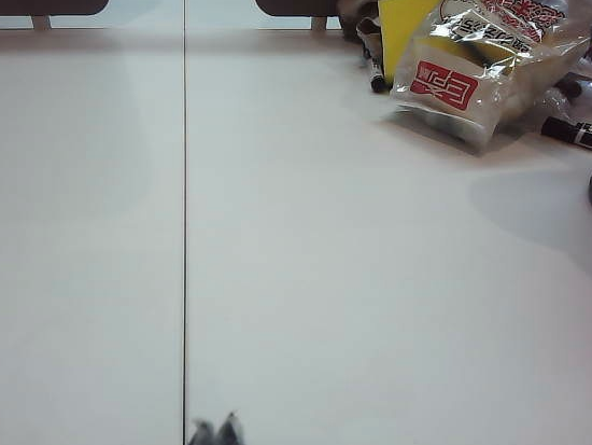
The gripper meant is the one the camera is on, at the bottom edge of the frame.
Question: If the gripper were to line up with the red printed label located at [444, 85], would it shift left or right?
Answer: right

